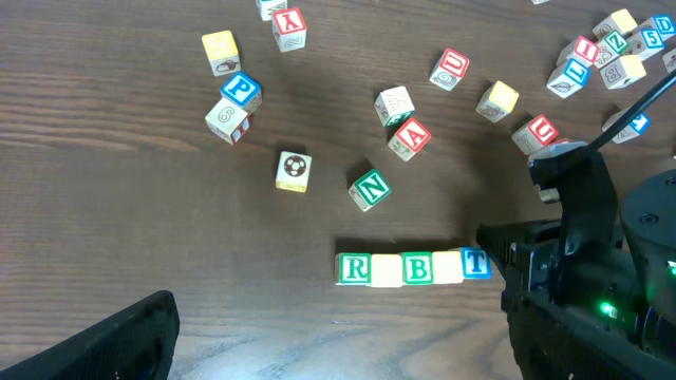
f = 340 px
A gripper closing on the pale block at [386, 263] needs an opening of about 3cm.
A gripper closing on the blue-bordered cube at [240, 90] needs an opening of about 4cm.
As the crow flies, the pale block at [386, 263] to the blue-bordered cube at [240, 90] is 22cm.
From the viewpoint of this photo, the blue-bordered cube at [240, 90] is 34cm away.
